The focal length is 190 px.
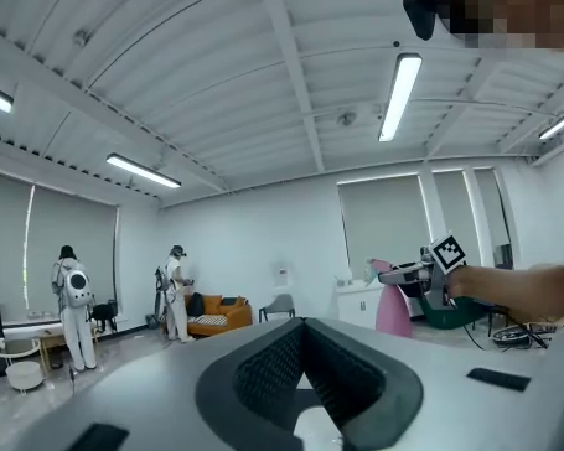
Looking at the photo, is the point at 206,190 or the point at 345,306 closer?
the point at 345,306

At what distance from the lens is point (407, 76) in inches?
42.48

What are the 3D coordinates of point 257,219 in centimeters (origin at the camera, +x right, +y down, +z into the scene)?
(-49.4, -11.0, 371.8)

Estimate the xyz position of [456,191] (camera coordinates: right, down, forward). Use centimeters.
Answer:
(337.7, -68.5, 267.0)

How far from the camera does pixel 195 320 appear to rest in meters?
3.22

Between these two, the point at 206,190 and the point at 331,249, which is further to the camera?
the point at 206,190

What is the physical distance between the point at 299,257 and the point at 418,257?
86.60 inches

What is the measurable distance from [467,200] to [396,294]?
4.08 metres

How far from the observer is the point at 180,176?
350.1 cm

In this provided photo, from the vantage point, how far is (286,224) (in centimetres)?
352.3

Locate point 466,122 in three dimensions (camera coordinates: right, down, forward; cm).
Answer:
(283.4, -167.7, 184.6)

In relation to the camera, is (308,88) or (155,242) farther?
(155,242)

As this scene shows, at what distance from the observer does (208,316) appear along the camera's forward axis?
132.29 inches

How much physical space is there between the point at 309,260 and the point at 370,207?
1496 millimetres

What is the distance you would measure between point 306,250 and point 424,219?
7.537ft

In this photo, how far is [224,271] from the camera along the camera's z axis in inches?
148.59

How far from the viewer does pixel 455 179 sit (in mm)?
2700

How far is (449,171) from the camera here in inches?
108.47

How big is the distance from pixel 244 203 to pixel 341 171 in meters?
2.05

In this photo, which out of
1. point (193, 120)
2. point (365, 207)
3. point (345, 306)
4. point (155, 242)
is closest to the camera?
point (193, 120)

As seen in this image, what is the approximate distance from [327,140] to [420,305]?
3.06 m

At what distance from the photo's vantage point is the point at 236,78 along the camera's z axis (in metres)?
1.54

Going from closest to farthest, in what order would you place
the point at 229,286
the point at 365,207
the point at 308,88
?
the point at 308,88 < the point at 365,207 < the point at 229,286
